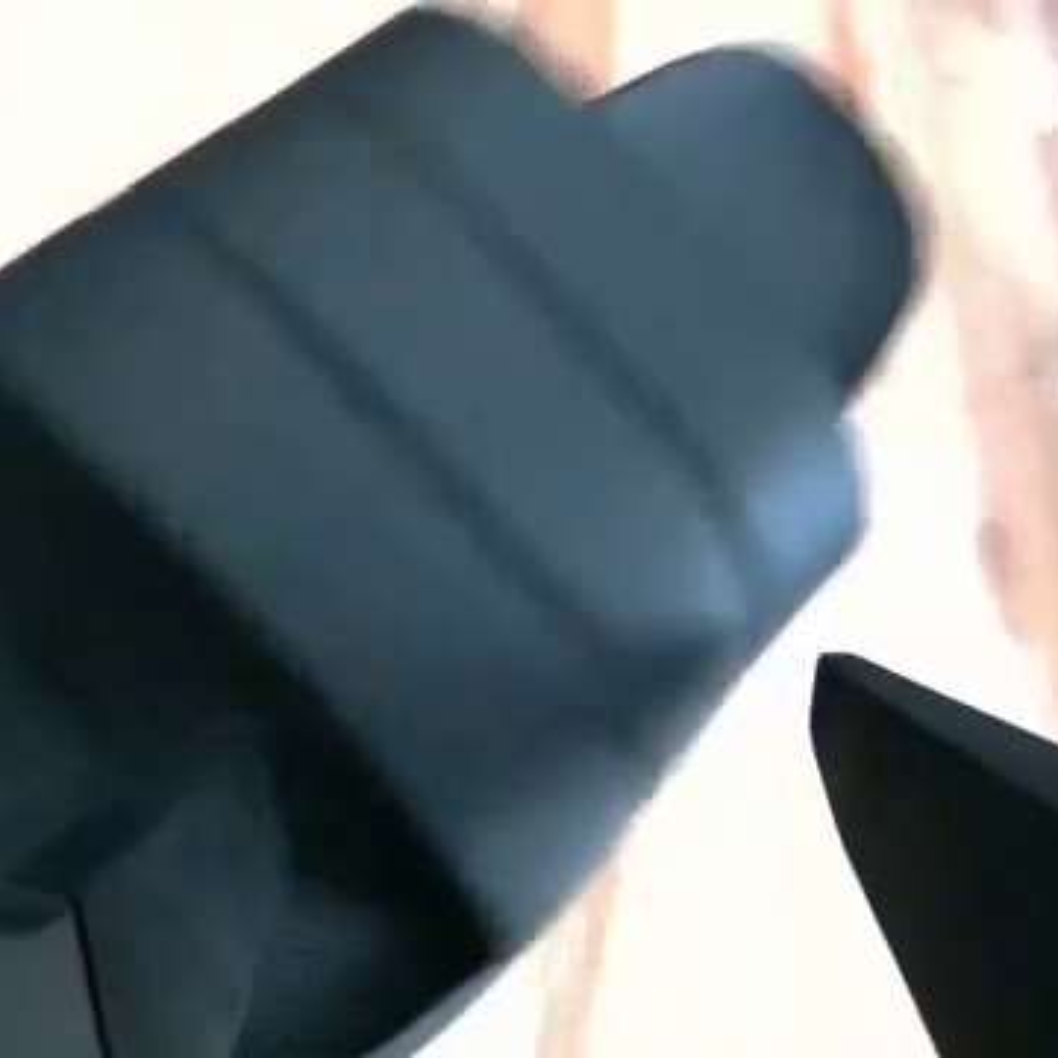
Check this for me: is the wide strap at pixel (x=395, y=351) narrower than 200 mm?
(1) No (2) Yes
Answer:
2
in the image, relative to the wide strap at pixel (x=395, y=351), is the matte black slip-on slide at pixel (x=133, y=695) left or right?
(1) right (2) left
Answer:
2
The matte black slip-on slide at pixel (x=133, y=695) is the goal: which vertical direction on screen gets the wide strap at pixel (x=395, y=351) there?
(1) down (2) up
Answer:
1
